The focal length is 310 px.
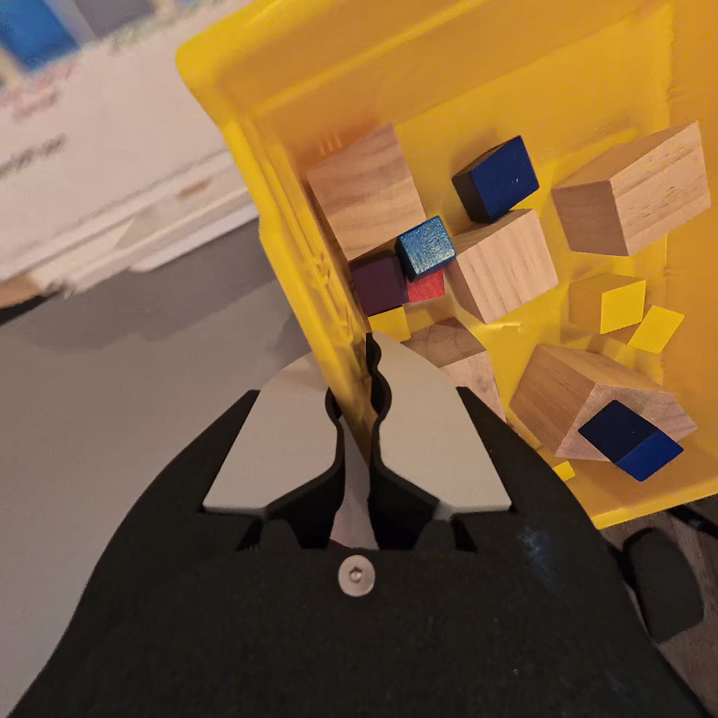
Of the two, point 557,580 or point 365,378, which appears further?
point 365,378

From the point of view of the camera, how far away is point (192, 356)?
0.327 meters

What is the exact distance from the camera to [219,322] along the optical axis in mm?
325

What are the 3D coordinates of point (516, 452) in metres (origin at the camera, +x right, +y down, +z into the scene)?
(0.038, 0.023, 0.074)

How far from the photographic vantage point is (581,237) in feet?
0.535

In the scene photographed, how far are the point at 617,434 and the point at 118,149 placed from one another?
285 mm

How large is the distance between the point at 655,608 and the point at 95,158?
82.5 centimetres

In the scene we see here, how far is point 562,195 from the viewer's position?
159 mm

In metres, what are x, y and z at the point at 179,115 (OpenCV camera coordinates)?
(-0.088, -0.120, 0.154)

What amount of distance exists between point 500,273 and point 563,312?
0.261ft

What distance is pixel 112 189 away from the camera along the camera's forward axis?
16.5 centimetres

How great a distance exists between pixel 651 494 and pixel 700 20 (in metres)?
0.241

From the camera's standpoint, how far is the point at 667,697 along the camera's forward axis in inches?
1.58

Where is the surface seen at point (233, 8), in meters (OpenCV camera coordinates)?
(-0.054, -0.150, 0.134)

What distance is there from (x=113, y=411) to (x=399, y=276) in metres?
0.341

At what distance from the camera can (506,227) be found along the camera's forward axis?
13.4 cm

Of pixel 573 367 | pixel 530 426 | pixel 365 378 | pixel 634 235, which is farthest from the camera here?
pixel 530 426

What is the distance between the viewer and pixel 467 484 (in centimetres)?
6.7

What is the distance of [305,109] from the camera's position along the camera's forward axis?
99mm

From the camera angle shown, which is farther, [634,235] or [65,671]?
[634,235]

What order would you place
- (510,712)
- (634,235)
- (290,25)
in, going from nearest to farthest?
(510,712) → (290,25) → (634,235)

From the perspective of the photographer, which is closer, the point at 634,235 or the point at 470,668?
the point at 470,668
